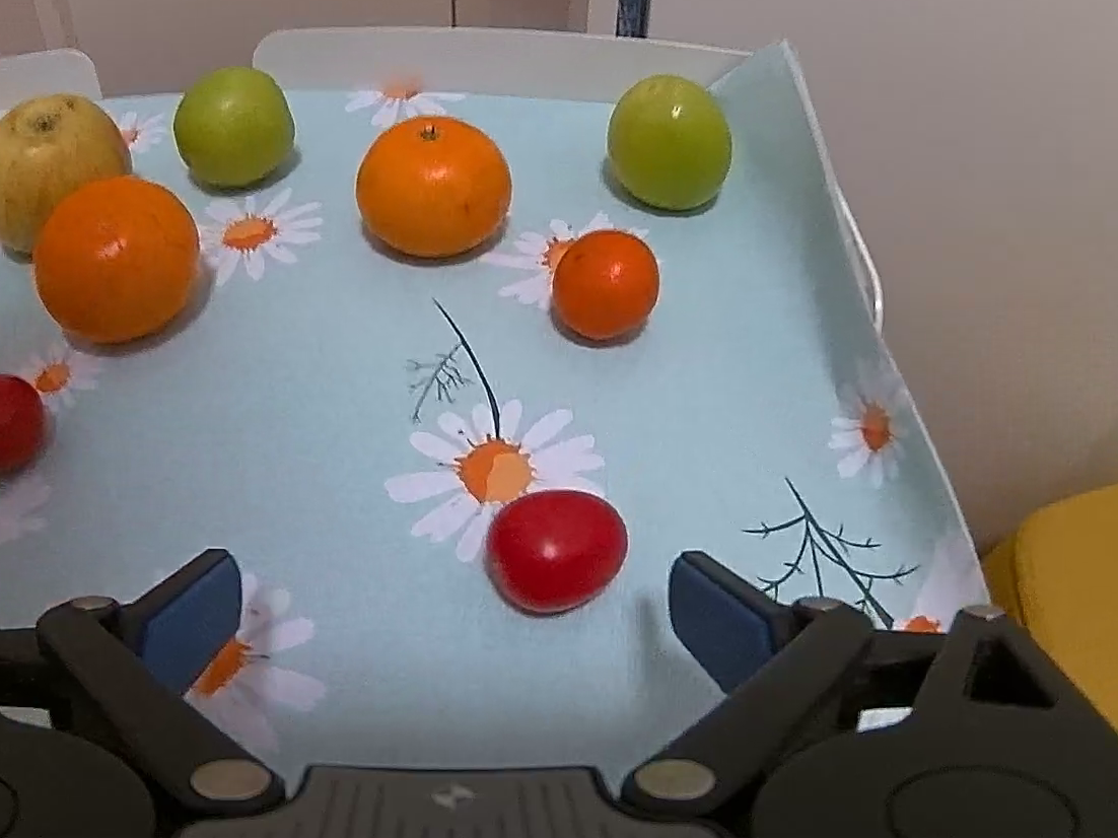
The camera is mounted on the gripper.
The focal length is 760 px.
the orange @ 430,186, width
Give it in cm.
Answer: Looks like 5.7 cm.
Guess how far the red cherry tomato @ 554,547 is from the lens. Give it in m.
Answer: Close to 0.173 m.
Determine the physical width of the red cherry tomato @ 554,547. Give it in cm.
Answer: About 3.4 cm across.
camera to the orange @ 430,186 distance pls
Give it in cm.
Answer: Depth: 26.0 cm.
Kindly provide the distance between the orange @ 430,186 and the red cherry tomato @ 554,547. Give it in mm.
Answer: I'd say 142 mm.
